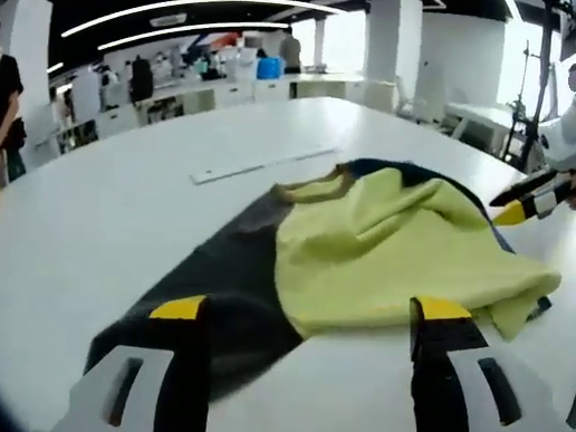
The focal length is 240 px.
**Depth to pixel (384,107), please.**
3.02 m

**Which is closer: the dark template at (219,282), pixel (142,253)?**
The dark template at (219,282)

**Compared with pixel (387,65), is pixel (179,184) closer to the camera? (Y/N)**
Y

